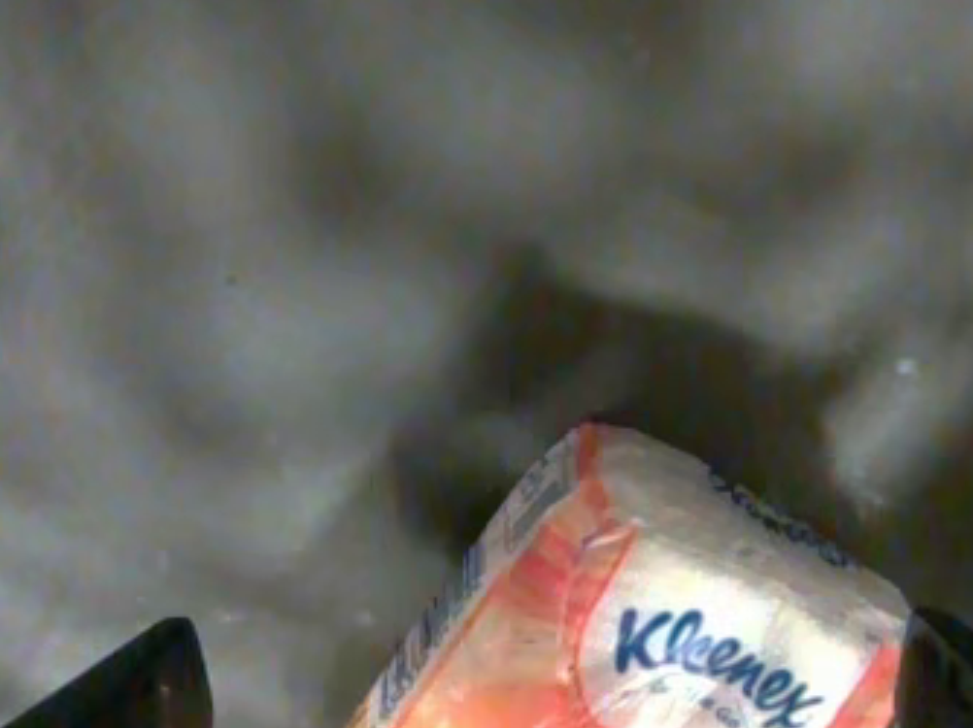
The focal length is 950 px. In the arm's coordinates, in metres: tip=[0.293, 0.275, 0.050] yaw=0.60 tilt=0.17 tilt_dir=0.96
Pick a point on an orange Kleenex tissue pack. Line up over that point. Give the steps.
Orange Kleenex tissue pack: pixel (703, 636)
Spot straight below the gripper: (528, 565)
Gap right in the image ≈ 0.020 m
Gap up in the image ≈ -0.009 m
Image right, in the arm's axes = (cos(yaw), sin(yaw)) = (cos(0.60), sin(0.60)) = (0.825, 0.565)
Image up, in the arm's axes = (-sin(yaw), cos(yaw)) = (-0.565, 0.825)
Move = gap right * image right + gap up * image up = 0.020 * (0.825, 0.565) + (-0.009) * (-0.565, 0.825) = (0.022, 0.004) m
Goal = tip + move = (0.293, 0.275) + (0.022, 0.004) = (0.315, 0.279) m
Distance to move = sqrt(0.022^2 + 0.004^2) = 0.022 m
Already lined up (within 0.02 m)? 0.022 >= 0.02, so no
